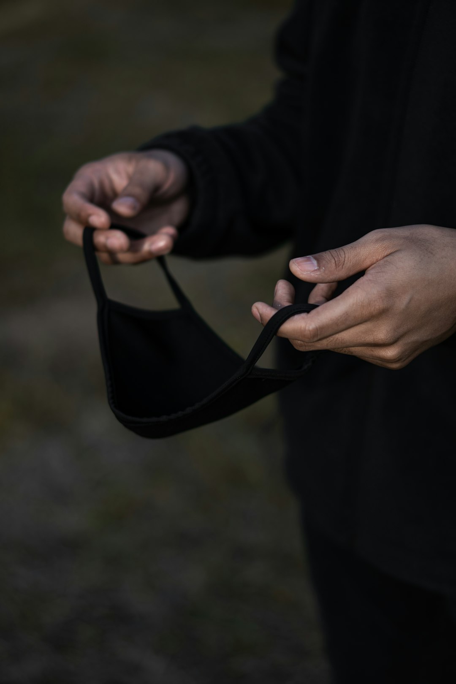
Q1. how far away is the black face mask at <177, 359> from the camera in this shot
Answer in a sentence.
A1. As far as I can tell, the black face mask at <177, 359> is 0.714 m from the camera.

Q2. How far are the black face mask at <177, 359> and the surface at <87, 215> from each other? Answer in a sentence.
A2. A string stretched from the black face mask at <177, 359> to the surface at <87, 215> would measure 0.139 m.

Q3. Which object has the greater depth, the surface at <379, 262> or the surface at <142, 348>? Answer in a sentence.
A3. Between the surface at <379, 262> and the surface at <142, 348>, the one lying at greater depth is the surface at <142, 348>.

